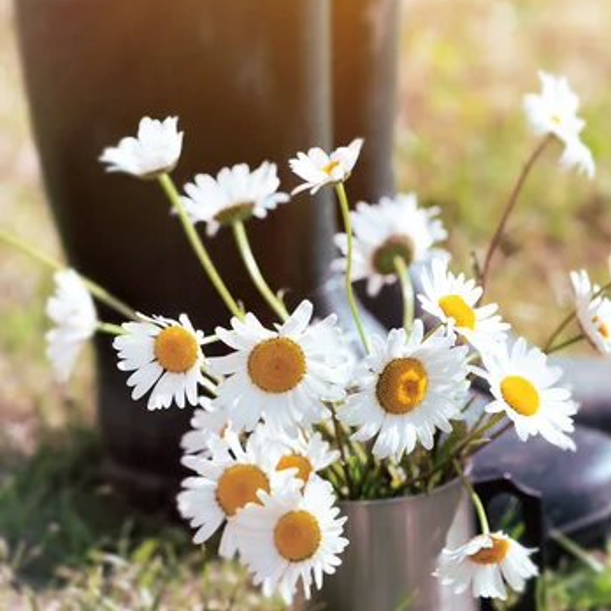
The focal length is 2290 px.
[request] Given the rubber boot located at 378,79 and the tall daisy stem located at 350,262, return the one closer to the camera.
[reply] tall daisy stem
[request] What is the distance between the daisy flower located at 408,390 and the tall daisy stem located at 350,262, measured point to point? Measure in m.
[reply] 0.067
[request] Any idea how wide the daisy flower located at 408,390 is? Measure in m.
[reply] 0.050
